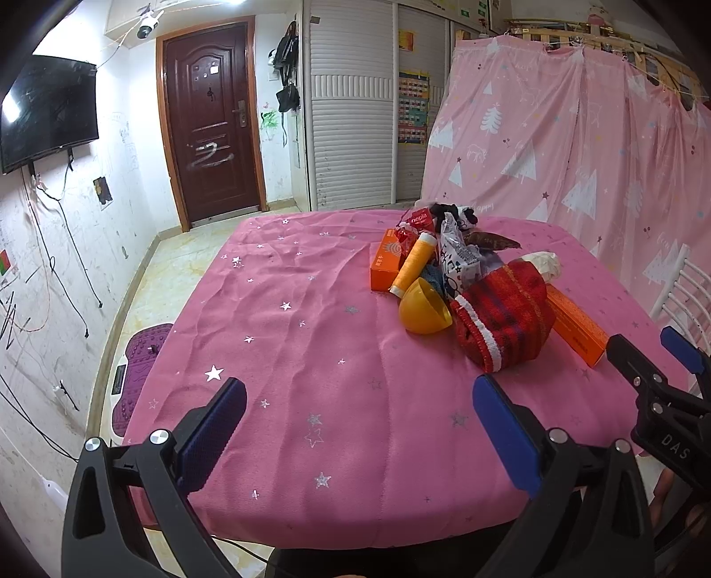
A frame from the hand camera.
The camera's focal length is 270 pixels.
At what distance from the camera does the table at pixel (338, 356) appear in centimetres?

19

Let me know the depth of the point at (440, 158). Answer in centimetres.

153

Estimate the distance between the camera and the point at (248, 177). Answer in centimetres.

228

